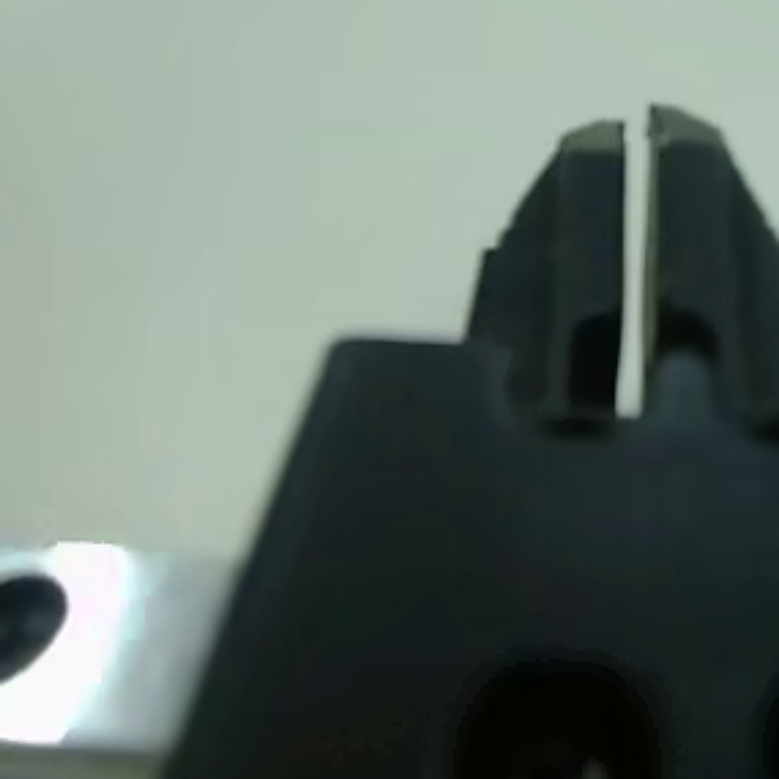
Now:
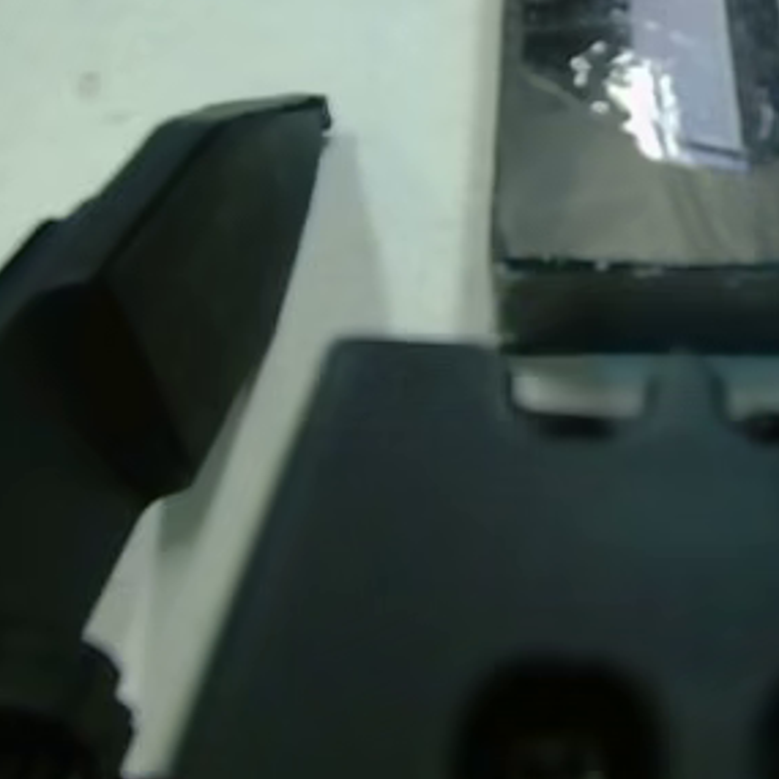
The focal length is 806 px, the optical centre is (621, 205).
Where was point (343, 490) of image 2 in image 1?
on the gripper
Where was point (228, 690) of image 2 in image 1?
on the gripper
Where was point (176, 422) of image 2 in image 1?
out of view
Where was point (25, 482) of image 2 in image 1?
out of view
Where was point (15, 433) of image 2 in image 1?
out of view
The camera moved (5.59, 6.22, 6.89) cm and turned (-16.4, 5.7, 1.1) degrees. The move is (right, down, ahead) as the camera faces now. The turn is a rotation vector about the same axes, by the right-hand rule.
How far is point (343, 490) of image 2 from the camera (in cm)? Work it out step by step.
Same point in image 1: it moves with the camera, so can't triangulate
Depth ≈ 4.8 cm
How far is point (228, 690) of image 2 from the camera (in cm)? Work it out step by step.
Same point in image 1: it moves with the camera, so can't triangulate
Depth ≈ 4.0 cm
